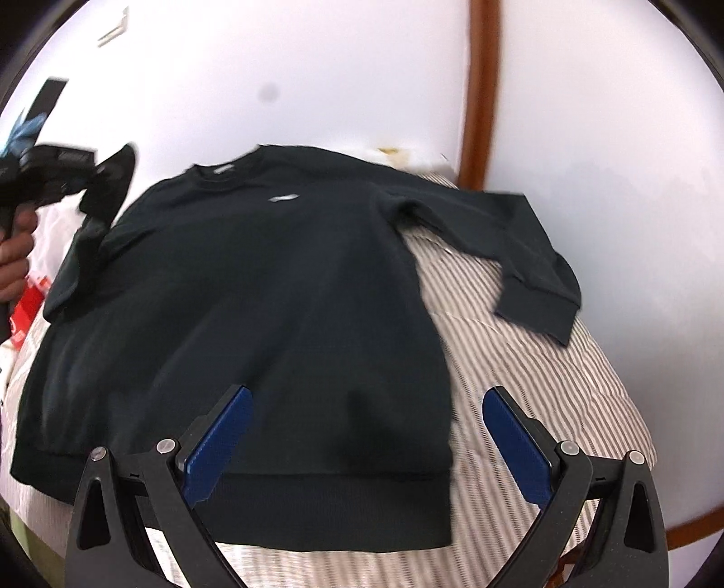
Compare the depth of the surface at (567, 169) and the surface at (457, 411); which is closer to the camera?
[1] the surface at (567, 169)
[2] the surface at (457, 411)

[2]

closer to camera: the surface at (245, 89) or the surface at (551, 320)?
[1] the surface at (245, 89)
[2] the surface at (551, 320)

[2]

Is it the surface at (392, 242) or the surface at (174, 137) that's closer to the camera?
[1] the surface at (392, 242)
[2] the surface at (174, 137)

[1]

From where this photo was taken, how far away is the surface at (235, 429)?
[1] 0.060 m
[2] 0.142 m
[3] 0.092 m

[3]

